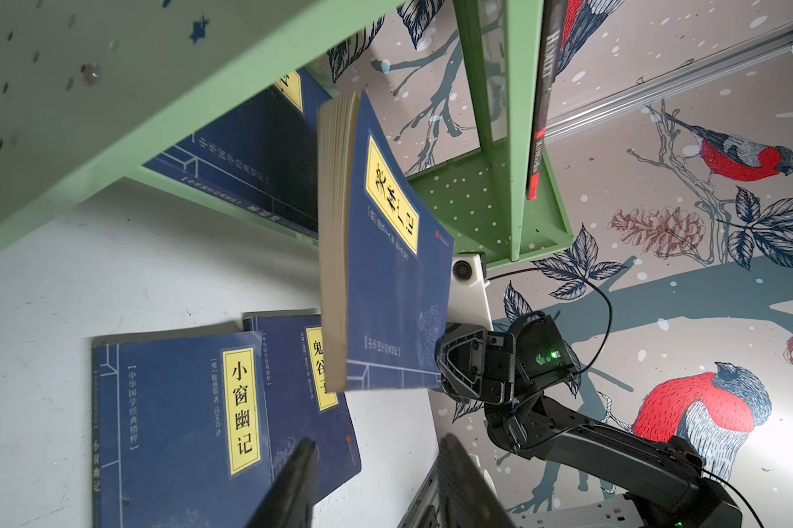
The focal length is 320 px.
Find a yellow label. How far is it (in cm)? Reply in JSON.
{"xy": [242, 424], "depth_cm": 27.5}
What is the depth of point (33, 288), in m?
0.182
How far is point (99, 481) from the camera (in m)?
0.183
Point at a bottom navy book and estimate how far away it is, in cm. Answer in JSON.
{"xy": [186, 452], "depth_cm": 23.0}
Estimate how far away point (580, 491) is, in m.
0.711
